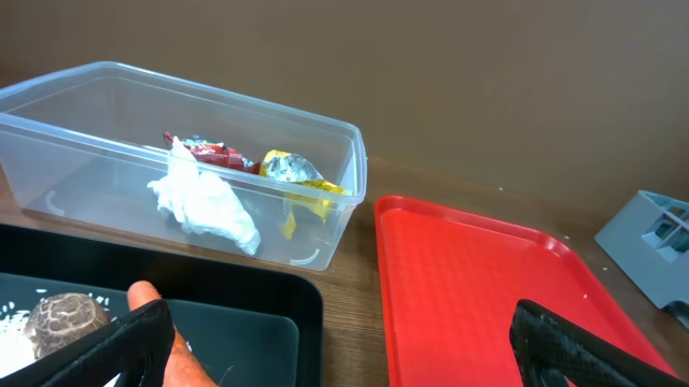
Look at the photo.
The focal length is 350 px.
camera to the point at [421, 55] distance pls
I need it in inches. roughly 21.3 inches
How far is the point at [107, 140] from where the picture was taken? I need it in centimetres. roughly 26.3 centimetres
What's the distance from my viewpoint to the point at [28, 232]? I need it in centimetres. roughly 24.4 centimetres
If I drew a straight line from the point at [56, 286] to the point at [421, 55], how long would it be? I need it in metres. roughly 0.523 metres
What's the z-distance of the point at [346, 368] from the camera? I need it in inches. roughly 10.6 inches
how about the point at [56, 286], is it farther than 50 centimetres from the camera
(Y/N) N
